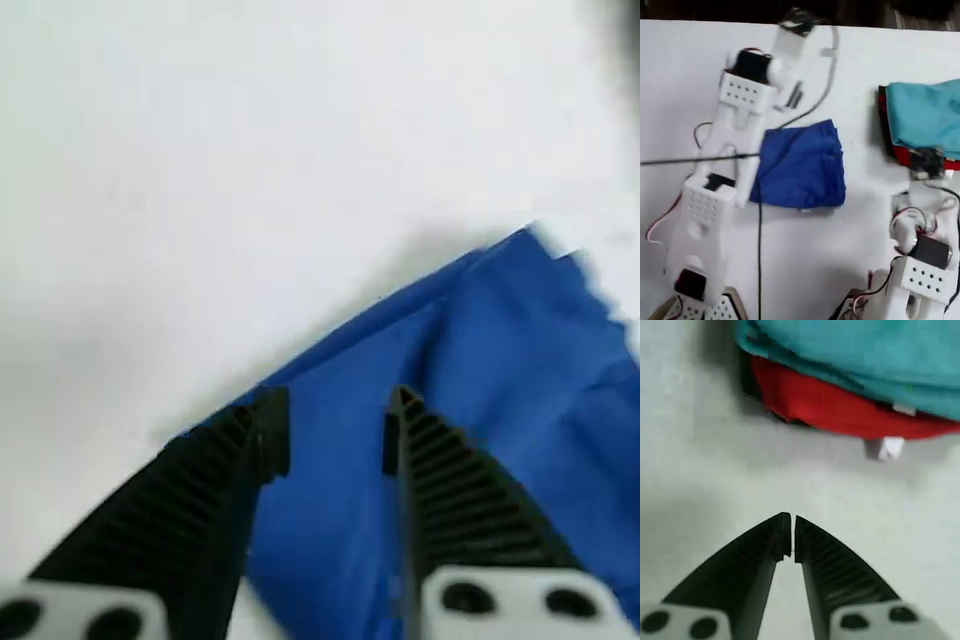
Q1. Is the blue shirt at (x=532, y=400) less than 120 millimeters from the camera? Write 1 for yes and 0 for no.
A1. 0

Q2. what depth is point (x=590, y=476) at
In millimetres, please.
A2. 236 millimeters or so.

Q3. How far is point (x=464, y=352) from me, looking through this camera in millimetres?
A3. It's about 232 millimeters away.

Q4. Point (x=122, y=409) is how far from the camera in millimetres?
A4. Around 242 millimeters.

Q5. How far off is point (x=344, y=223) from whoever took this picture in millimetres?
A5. Its depth is about 240 millimeters.

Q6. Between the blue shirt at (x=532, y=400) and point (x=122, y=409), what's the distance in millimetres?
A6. Estimated: 162 millimeters.

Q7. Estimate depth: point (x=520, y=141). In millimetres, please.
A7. Point (x=520, y=141) sits about 237 millimeters away.

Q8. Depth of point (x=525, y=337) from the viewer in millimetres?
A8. It's about 233 millimeters away.

